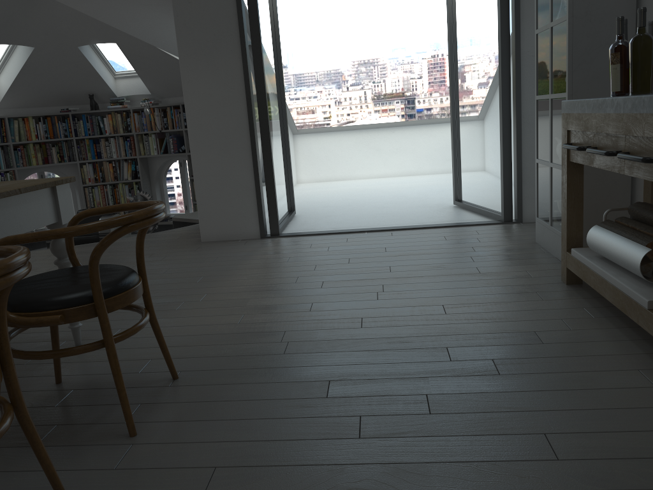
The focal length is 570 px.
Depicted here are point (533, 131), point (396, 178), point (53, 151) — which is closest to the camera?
point (533, 131)

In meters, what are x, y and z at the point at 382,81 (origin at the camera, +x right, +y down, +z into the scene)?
(2.05, -5.38, 20.75)

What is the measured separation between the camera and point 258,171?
4723 millimetres

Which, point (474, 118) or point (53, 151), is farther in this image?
point (474, 118)

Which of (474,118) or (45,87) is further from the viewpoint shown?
(474,118)

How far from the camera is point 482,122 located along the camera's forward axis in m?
21.7

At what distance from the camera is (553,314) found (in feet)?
8.56

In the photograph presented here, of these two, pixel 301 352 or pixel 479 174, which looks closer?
pixel 301 352

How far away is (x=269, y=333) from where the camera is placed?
2.66 metres

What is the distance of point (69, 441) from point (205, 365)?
0.62 metres

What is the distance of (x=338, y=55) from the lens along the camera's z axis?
69.0 ft

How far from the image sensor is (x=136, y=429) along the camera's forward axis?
1896 millimetres

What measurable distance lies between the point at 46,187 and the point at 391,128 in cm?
654

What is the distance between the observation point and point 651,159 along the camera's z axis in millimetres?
1947

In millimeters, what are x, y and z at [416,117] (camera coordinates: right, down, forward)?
(3273, -4051, 20650)

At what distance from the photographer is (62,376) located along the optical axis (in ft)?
7.75

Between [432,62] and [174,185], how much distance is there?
14783mm

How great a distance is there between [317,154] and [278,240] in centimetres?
407

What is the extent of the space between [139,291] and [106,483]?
2.09ft

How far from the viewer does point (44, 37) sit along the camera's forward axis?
7719 mm

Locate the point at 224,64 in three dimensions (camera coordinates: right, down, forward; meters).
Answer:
(-0.82, -1.33, 4.58)

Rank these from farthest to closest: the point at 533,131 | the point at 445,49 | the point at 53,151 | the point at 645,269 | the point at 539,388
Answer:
the point at 445,49 → the point at 53,151 → the point at 533,131 → the point at 645,269 → the point at 539,388

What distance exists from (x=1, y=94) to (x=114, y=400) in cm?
791
